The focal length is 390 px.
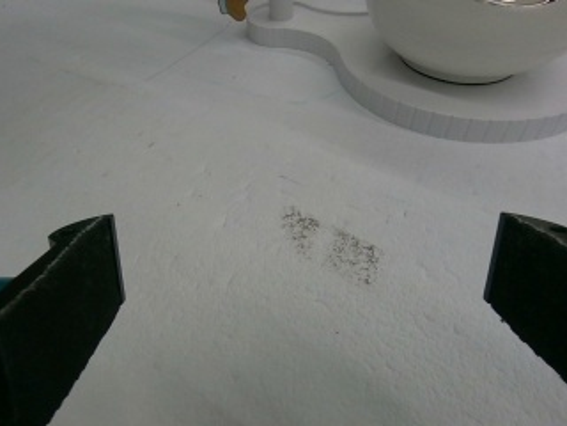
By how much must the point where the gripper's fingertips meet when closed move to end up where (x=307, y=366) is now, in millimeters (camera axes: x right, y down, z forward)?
(6, 49, 27)

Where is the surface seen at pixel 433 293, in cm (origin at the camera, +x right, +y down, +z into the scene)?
(6.0, 3.3, 15.9)

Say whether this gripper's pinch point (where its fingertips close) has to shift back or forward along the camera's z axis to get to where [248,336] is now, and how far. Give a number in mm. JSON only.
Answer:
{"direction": "forward", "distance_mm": 35}

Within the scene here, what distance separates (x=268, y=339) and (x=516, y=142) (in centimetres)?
17.9

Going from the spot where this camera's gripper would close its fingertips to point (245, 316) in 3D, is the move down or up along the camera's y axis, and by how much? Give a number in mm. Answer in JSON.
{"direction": "down", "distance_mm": 35}

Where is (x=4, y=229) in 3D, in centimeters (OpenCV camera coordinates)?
(-14.0, 0.8, 18.4)

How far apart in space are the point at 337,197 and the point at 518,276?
11.3cm

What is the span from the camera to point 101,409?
130 millimetres

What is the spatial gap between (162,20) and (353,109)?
8.65 inches

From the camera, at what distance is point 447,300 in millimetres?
157

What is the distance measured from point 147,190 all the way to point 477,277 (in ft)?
0.530

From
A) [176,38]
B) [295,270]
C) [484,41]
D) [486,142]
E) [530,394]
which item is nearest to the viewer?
[530,394]

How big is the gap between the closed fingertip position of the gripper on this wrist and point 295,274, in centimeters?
5.7

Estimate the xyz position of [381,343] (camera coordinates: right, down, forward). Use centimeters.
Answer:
(3.6, 4.8, 14.5)

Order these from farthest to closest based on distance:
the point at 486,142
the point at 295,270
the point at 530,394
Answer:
the point at 486,142 → the point at 295,270 → the point at 530,394

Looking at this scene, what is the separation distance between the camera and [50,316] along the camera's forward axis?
63 mm

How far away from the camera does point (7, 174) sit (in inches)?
8.36

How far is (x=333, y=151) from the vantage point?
22.0 centimetres

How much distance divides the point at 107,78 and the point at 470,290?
10.85 inches

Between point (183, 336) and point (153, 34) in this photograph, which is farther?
point (153, 34)

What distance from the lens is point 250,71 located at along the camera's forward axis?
0.928 feet

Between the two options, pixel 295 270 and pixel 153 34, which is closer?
pixel 295 270

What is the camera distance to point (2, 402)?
54mm

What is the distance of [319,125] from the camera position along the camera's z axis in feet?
0.777

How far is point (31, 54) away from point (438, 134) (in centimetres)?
33.0

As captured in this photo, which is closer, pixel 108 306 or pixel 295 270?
pixel 108 306

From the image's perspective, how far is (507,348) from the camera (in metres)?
0.144
